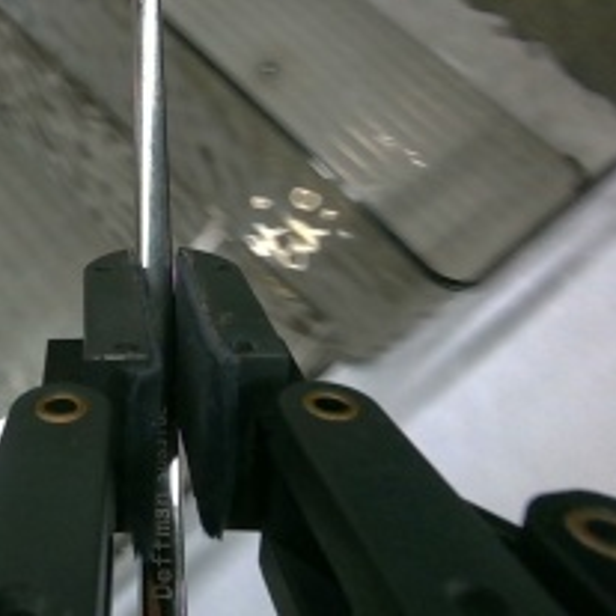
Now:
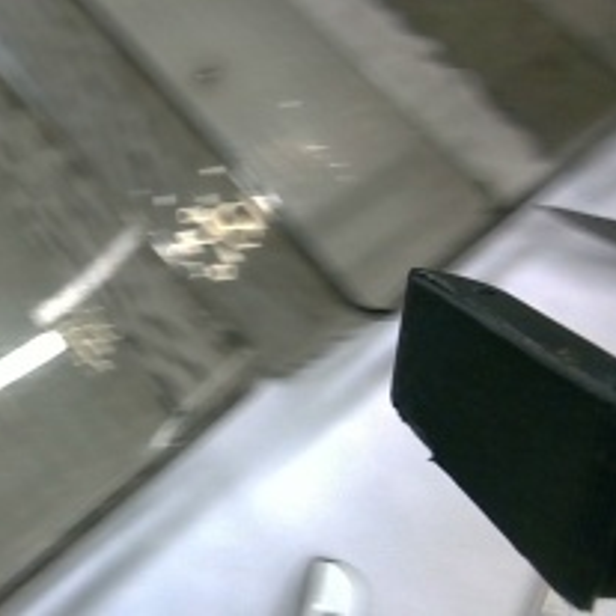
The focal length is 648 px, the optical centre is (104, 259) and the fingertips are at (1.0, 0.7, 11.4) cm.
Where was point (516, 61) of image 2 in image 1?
[597, 26]
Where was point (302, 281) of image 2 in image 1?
[387, 260]
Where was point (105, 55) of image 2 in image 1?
[172, 51]
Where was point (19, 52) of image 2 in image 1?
[87, 55]
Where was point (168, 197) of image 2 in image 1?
[240, 188]
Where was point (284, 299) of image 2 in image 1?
[367, 280]
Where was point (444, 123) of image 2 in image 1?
[522, 98]
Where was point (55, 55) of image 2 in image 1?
[121, 55]
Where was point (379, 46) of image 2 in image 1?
[446, 25]
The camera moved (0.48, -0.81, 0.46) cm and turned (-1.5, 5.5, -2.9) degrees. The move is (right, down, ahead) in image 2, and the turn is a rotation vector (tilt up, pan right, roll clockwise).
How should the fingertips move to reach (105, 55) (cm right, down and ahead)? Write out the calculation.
In image 1: (172, 51)
Lens distortion: small
Corrected for the turn = (172, 51) rotated by (1.5, -5.5, 2.9) degrees = (121, 36)
Shift in y = 36 − 55 = -19 px
Pixels from centre = 36 − 259 = -223 px
Depth = (focal length × move down − pixels from centre × move ahead) / shift = (648 × (-0.81) − (-223) × 0.46) / (-19) = (-524.88 − (-102.58)) / (-19) = -422.3 / (-19) = 22.2 cm
Right of the camera = (x − centre x) × depth / focal length = (105 − 104) × 22.2 / 648 = 0.0 cm
Down from the camera = (y − centre y) × depth / focal length = (55 − 259) × 22.2 / 648 = -7.0 cm
From the fingertips = (right, down, depth) − fingertips = (0.0, -7.0, 22.2) − (1.0, 0.7, 11.4) = (-1.0, -7.7, 10.8) cm
Between the fingers? no
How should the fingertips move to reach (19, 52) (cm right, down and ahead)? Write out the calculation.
In image 1: (87, 55)
Lens distortion: small, but the parallax is too slight for a reliable depth
Depth by eye ≈ 27.5 cm
Right of the camera = (x − centre x) × depth / focal length = (19 − 104) × 27.5 / 648 = -3.6 cm
Down from the camera = (y − centre y) × depth / focal length = (52 − 259) × 27.5 / 648 = -8.8 cm
From the fingertips = (right, down, depth) − fingertips = (-3.6, -8.8, 27.5) − (1.0, 0.7, 11.4) = (-4.6, -9.5, 16.1) cm
Between the fingers? no
